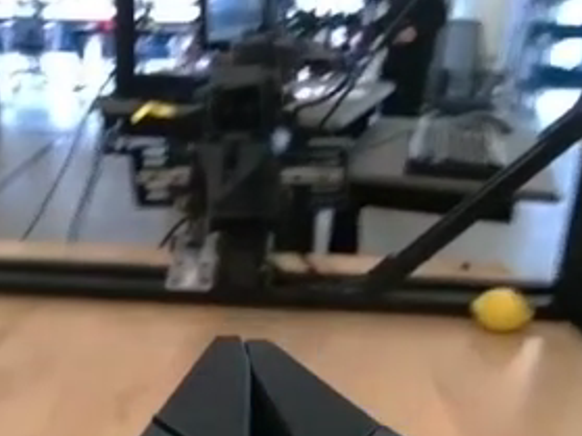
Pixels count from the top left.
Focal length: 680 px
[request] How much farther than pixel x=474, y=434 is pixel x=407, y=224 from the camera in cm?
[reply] Estimated 56.4cm.
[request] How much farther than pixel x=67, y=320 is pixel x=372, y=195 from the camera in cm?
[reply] Estimated 43.6cm.
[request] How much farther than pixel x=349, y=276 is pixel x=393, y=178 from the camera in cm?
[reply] Estimated 29.3cm.
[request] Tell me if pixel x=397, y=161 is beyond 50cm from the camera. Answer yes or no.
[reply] Yes
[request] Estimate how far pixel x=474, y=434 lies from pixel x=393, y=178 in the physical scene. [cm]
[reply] 59.3cm or so.
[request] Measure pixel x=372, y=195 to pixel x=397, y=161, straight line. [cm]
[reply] Just about 11.7cm.
